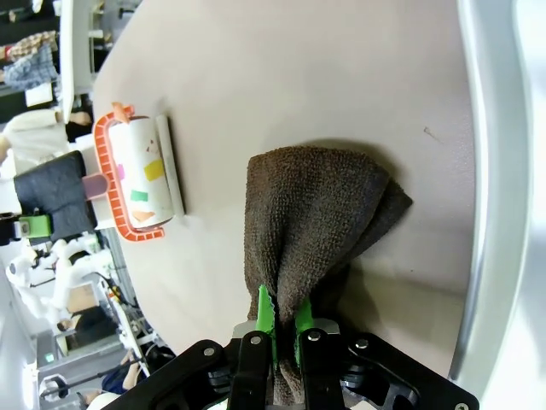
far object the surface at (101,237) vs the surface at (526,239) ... The surface at (101,237)
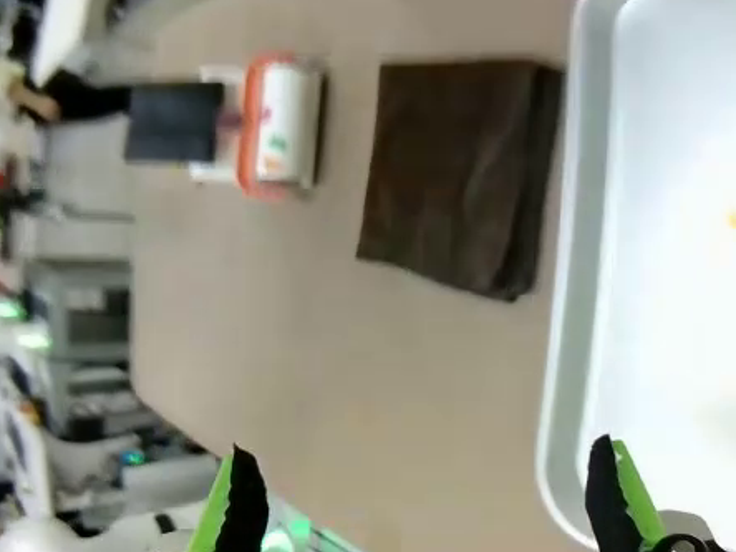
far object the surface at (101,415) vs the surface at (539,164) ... The surface at (101,415)
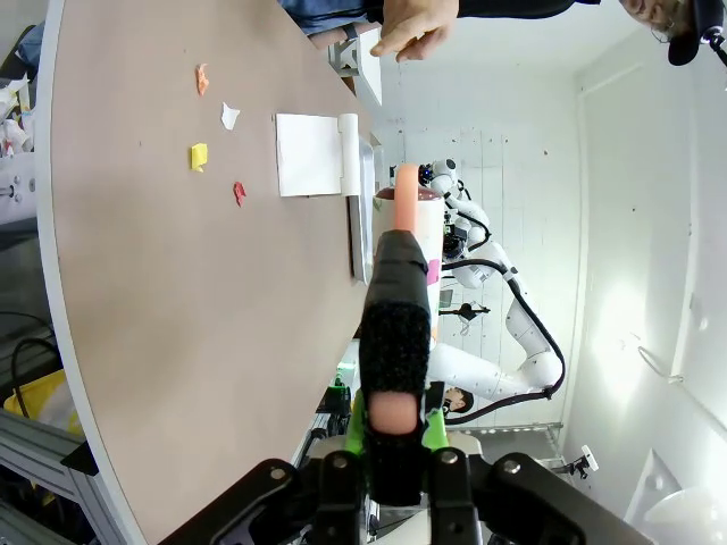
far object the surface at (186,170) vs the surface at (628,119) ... The surface at (628,119)
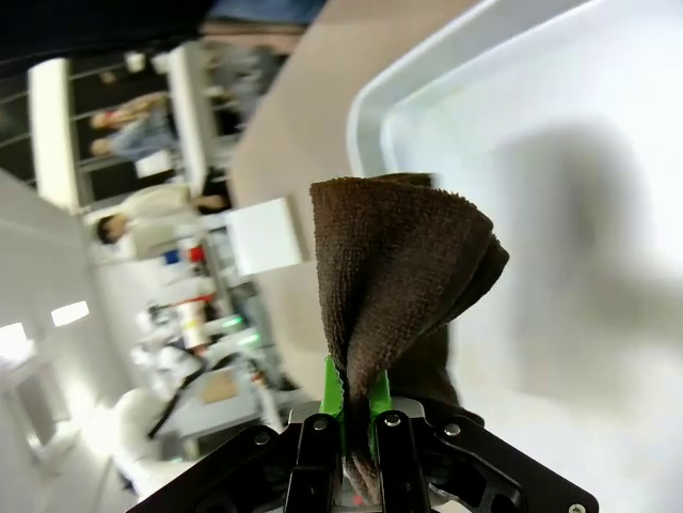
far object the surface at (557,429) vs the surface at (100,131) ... The surface at (100,131)
